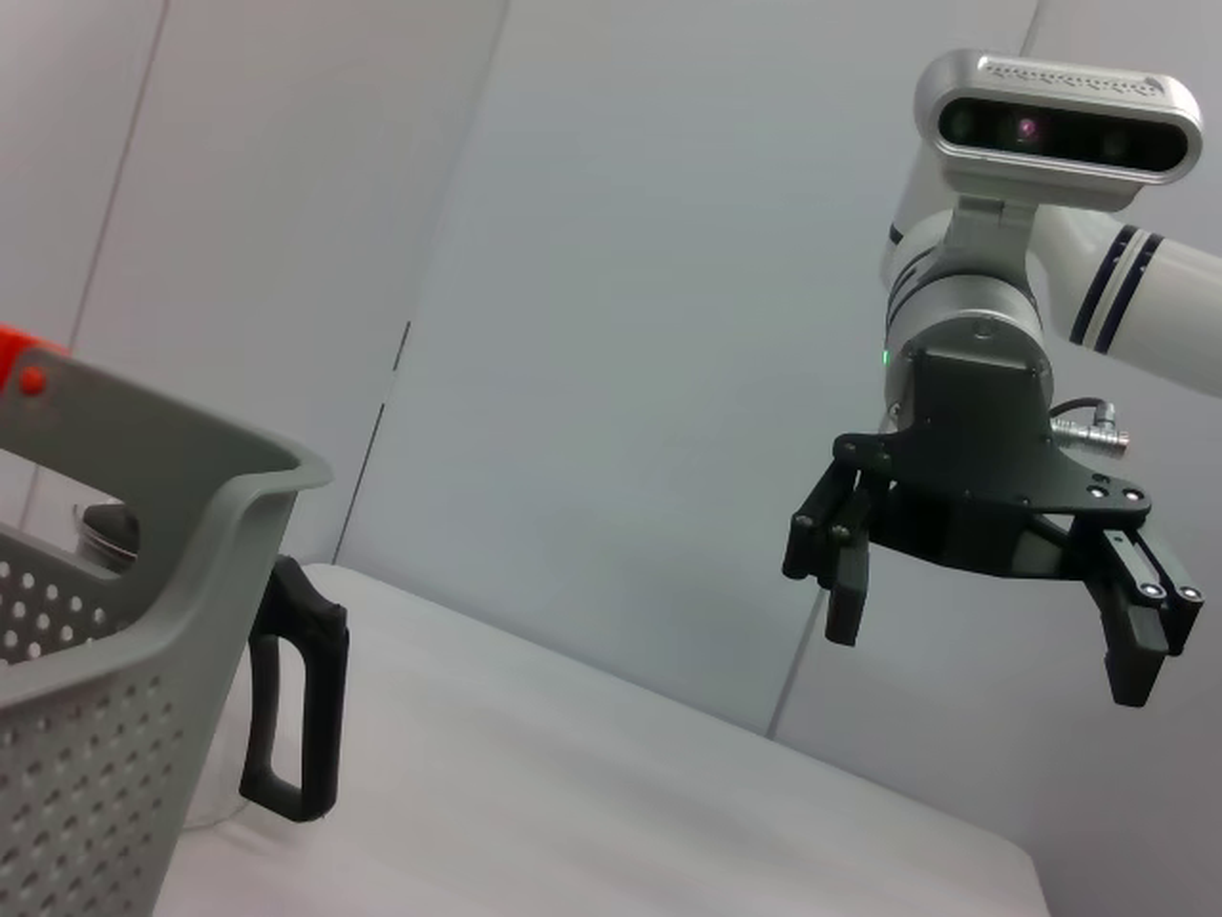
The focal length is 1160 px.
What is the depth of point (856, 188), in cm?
87.2
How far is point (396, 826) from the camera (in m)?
0.570
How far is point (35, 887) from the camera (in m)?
0.267
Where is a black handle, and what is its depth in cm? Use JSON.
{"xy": [294, 616], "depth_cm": 48.4}
